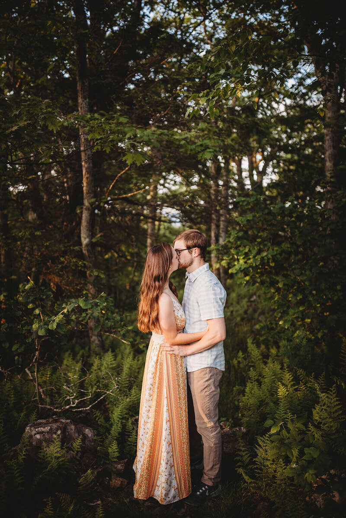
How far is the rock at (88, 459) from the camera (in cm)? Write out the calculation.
Endpoints: (91, 453), (84, 467)
Physical size ≈ 17.8 cm
Size in the image = sqrt((91 - 84)^2 + (467 - 453)^2) = 16 px
Focal length ≈ 270 px
Depth = focal length * physical size / size in the image = 270 * 17.8 / 16 = 300.4 cm
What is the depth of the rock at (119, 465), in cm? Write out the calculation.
Endpoints: (112, 464), (125, 464)
Physical size ≈ 14.6 cm
Size in the image = 125 - 112 = 13 px
Depth = focal length * physical size / size in the image = 270 * 14.6 / 13 = 303.2 cm
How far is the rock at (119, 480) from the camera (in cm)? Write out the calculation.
Endpoints: (109, 481), (127, 481)
Physical size ≈ 19.0 cm
Size in the image = 127 - 109 = 18 px
Depth = focal length * physical size / size in the image = 270 * 19.0 / 18 = 285.0 cm
